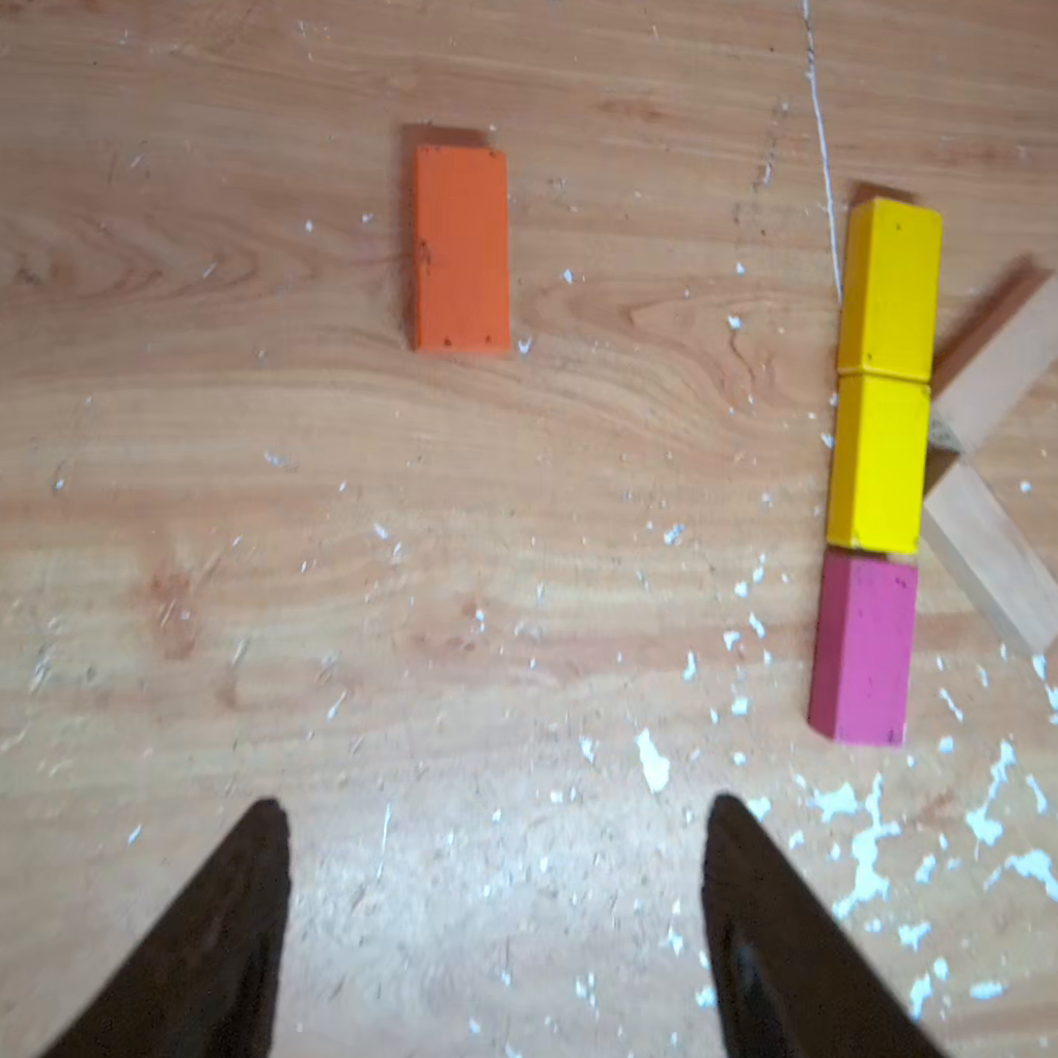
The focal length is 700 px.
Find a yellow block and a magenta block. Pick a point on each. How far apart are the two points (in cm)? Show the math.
Yellow block: pixel (881, 405), depth: about 25.0 cm
Magenta block: pixel (867, 612), depth: about 24.4 cm
Difference across the image: about 6.8 cm
Depth difference = 25.0 - 24.4 = 0.6 cm
Distance = sqrt(difference across the image^2 + depth difference^2) = sqrt(6.8^2 + 0.6^2) = 6.8 cm
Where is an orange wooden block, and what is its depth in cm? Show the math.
Position in the image: (458, 176)
Opposite edges: (415, 247), (507, 247)
Span in the image = 507 - 415 = 92 px
Real span: about 2.9 cm
Depth = focal length * real span / span in the image = 700 * 2.9 / 92 = 22.1 cm
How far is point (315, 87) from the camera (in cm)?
22.3
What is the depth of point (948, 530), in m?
0.26
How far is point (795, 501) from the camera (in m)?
0.26
